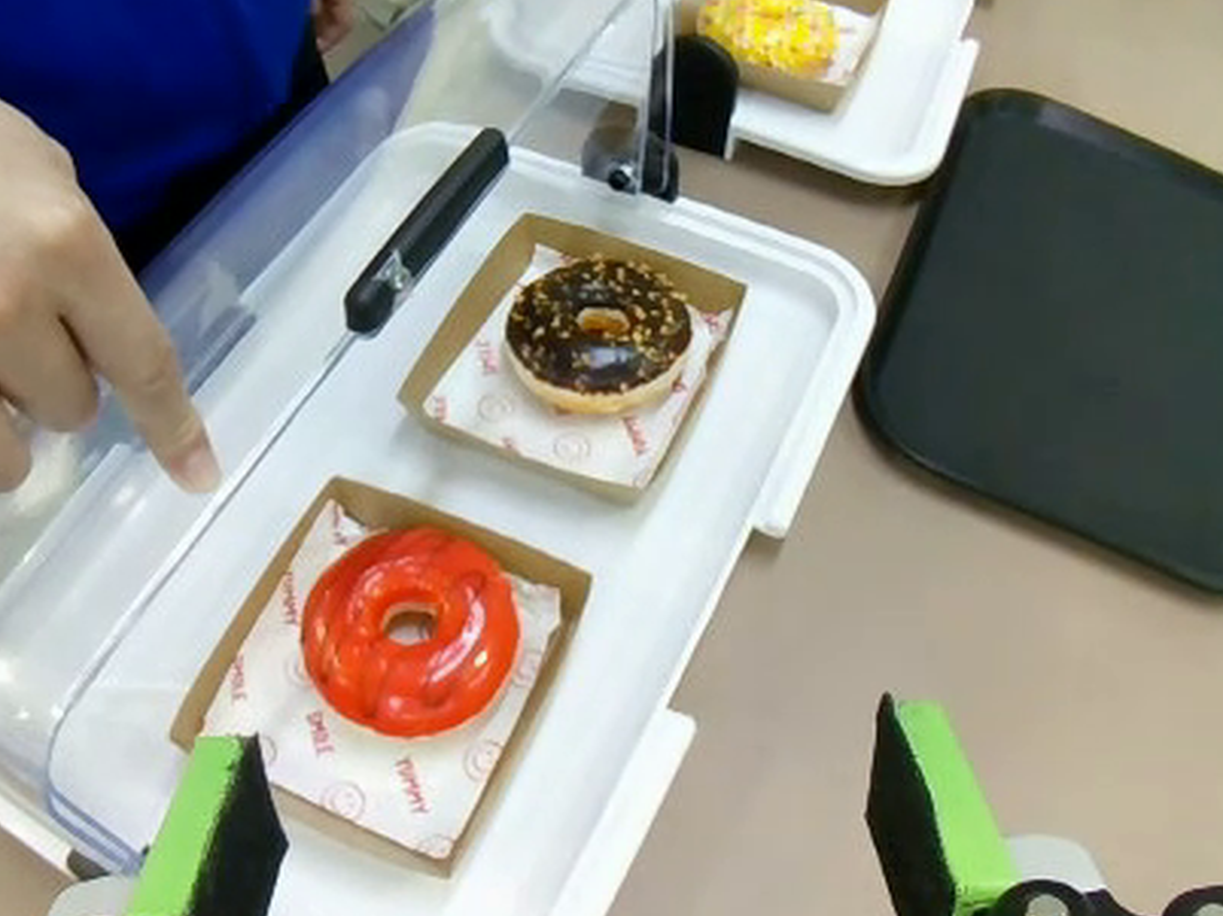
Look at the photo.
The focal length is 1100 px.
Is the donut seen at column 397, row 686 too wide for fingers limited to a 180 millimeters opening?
no
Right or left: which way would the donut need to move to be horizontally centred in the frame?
right
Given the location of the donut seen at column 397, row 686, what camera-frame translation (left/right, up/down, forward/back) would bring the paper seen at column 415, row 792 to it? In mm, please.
left by 6 millimeters; up by 48 millimeters; back by 8 millimeters
